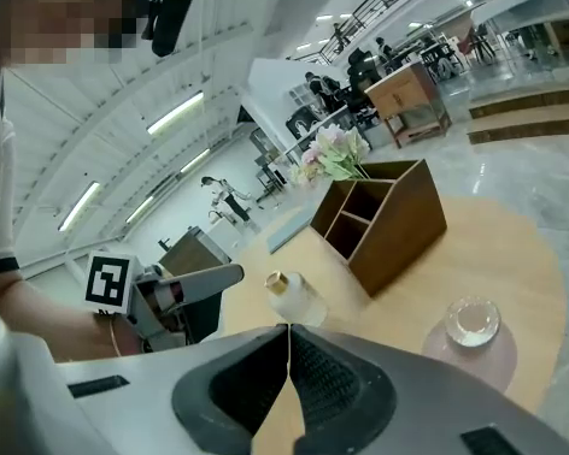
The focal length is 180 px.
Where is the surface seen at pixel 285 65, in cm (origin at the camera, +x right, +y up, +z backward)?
(-1.0, 435.4, -393.3)

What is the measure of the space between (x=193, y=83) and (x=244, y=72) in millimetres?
1119

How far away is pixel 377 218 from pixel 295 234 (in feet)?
1.315

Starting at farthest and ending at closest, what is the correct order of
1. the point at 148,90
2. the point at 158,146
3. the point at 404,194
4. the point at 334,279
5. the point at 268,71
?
the point at 268,71 > the point at 158,146 > the point at 148,90 > the point at 334,279 > the point at 404,194

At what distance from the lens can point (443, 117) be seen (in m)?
1.293

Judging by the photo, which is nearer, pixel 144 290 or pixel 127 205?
pixel 144 290

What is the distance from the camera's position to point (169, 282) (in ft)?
0.566

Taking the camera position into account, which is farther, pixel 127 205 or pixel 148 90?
pixel 127 205

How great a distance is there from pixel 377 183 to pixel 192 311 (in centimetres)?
28.9

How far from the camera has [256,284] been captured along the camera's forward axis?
512 millimetres

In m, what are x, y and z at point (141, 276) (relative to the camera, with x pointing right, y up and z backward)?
(-0.160, -0.053, -0.168)

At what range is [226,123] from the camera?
4.733m

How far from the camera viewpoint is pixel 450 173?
93.9cm

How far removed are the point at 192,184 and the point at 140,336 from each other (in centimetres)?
565.0

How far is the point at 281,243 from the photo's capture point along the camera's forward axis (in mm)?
595

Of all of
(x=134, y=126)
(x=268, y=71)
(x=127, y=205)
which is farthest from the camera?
(x=127, y=205)

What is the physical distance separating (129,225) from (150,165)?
2144mm

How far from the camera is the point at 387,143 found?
2.247 m

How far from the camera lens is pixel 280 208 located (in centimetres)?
345.9

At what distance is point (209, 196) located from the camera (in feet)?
16.809

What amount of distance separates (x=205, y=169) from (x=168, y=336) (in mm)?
5543

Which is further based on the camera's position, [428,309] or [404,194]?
[404,194]

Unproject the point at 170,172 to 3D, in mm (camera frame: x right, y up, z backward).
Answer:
(-3276, 1592, -4635)
